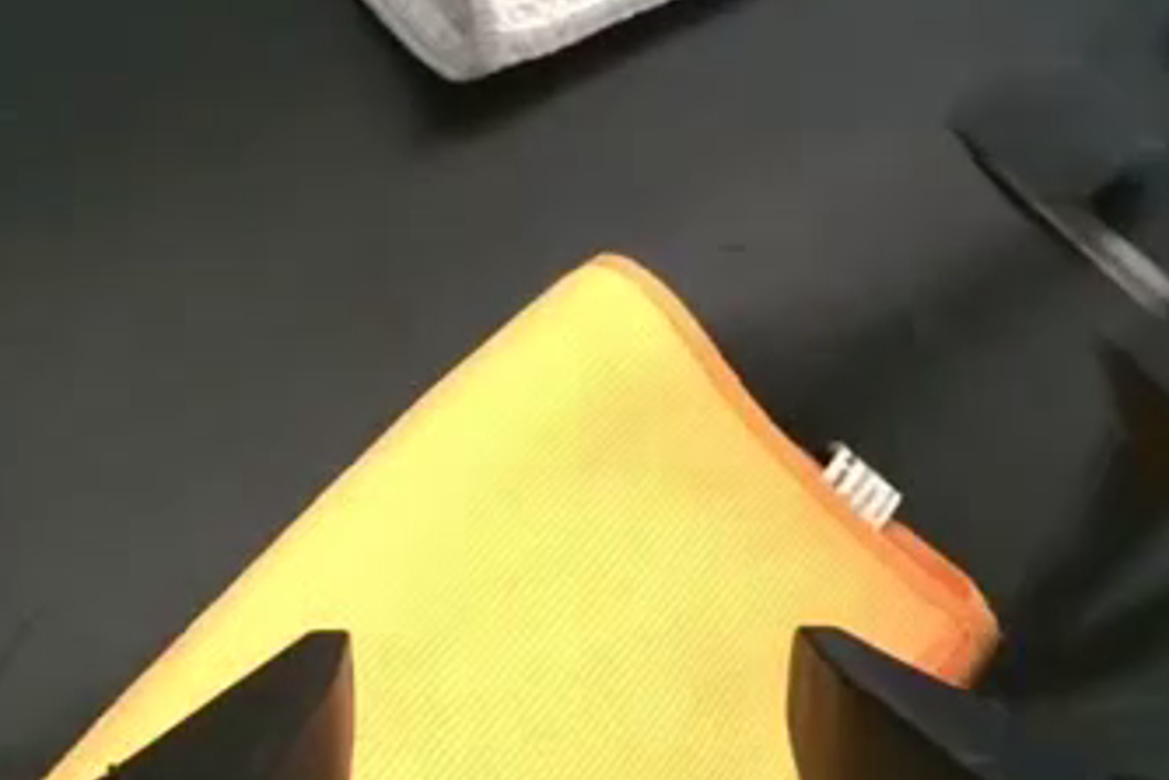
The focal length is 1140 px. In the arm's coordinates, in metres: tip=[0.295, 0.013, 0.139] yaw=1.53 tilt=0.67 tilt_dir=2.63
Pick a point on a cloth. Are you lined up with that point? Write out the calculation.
Cloth: pixel (572, 554)
Where the gripper would land, going straight down: (294, 727)
Error right in the image ≈ 0.063 m
Error up in the image ≈ 0.041 m
Image right, in the arm's axes = (cos(yaw), sin(yaw)) = (cos(1.53), sin(1.53)) = (0.041, 0.999)
Image up, in the arm's axes = (-sin(yaw), cos(yaw)) = (-0.999, 0.041)
Move = error right × image right + error up × image up = 0.063 × (0.041, 0.999) + 0.041 × (-0.999, 0.041) = (-0.038, 0.065) m
Target = tip + move = (0.295, 0.013) + (-0.038, 0.065) = (0.257, 0.078) m
Length of the move = √((-0.038)² + 0.065²) = 0.075 m
Lined up (within 0.02 m)? 0.075 ≥ 0.02, so no
